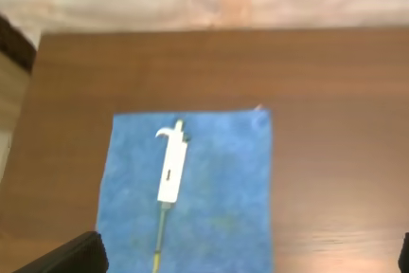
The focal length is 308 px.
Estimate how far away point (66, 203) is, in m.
0.537
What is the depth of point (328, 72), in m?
0.587
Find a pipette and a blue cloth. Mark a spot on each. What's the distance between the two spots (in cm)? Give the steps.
Pipette: at (170, 170), depth ≈ 52.3 cm
Blue cloth: at (224, 211), depth ≈ 51.4 cm
Offset across the image ≈ 11.5 cm
Depth offset = 52.3 − 51.4 = 0.9 cm
Distance = √(offset across the image² + depth offset²) = √(11.5² + 0.9²) = 11.5 cm
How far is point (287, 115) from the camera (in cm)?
56.4
